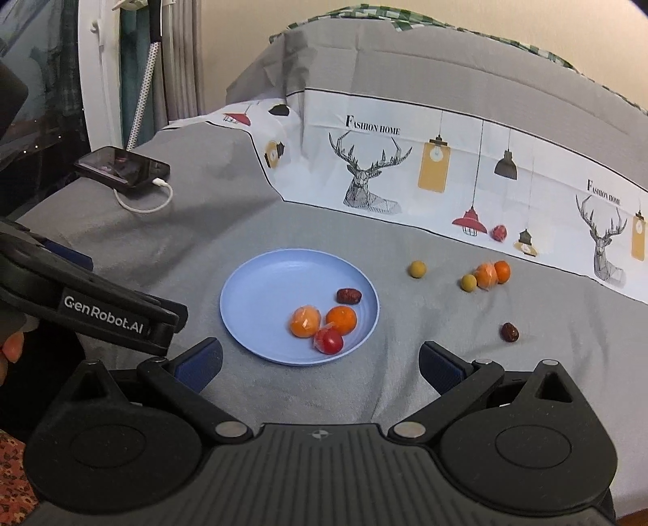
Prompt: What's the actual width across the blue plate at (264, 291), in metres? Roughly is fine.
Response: It's about 0.20 metres across.

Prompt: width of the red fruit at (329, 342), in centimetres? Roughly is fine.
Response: About 3 centimetres across.

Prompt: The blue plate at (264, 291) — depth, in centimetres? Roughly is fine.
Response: Its depth is about 41 centimetres.

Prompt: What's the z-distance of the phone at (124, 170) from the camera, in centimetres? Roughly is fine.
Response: 33 centimetres or so.

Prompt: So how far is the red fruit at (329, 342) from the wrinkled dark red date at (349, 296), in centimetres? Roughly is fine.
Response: Looks like 9 centimetres.

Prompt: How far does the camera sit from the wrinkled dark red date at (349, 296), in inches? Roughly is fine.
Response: It's about 16 inches away.

